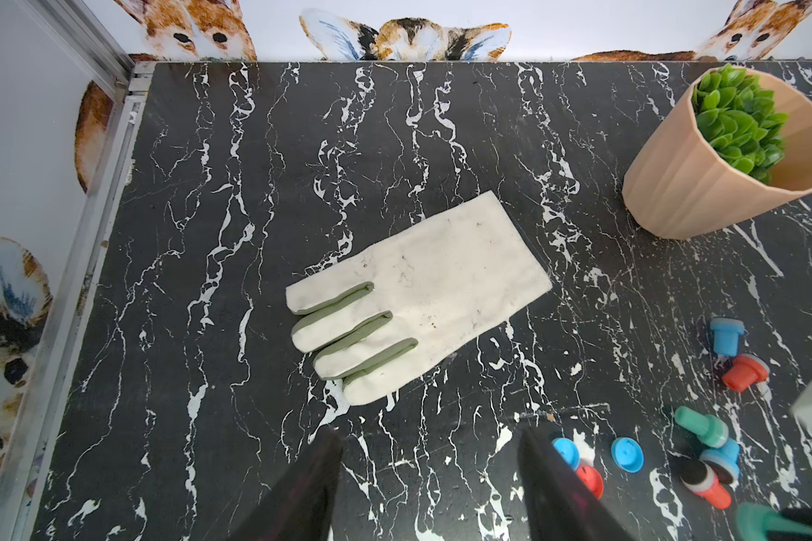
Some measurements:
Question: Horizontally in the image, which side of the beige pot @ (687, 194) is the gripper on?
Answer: left

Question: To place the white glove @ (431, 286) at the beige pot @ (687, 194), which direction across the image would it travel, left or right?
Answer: right

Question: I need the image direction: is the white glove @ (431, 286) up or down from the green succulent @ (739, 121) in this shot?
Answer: down

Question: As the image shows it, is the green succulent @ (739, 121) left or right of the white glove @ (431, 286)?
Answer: right

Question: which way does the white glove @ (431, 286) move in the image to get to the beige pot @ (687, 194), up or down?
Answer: up

